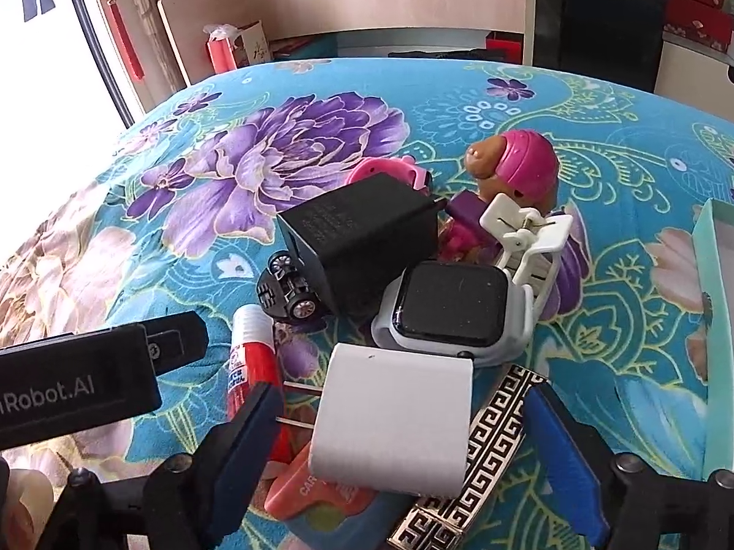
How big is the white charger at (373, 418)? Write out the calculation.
Actual span ~ 4.1 cm
Edges: (317, 411), (468, 430)
Apparent span = sqrt((468 - 317)**2 + (430 - 411)**2) = 152 px
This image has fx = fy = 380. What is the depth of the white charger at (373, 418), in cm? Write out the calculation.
Distance from the camera = focal length * actual span / apparent span = 380 * 4.1 / 152 = 10.2 cm
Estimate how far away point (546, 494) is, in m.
0.11
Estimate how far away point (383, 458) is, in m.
0.09
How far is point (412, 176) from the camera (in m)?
0.22
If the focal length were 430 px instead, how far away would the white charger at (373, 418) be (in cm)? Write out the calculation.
Distance from the camera = focal length * actual span / apparent span = 430 * 4.1 / 152 = 11.6 cm
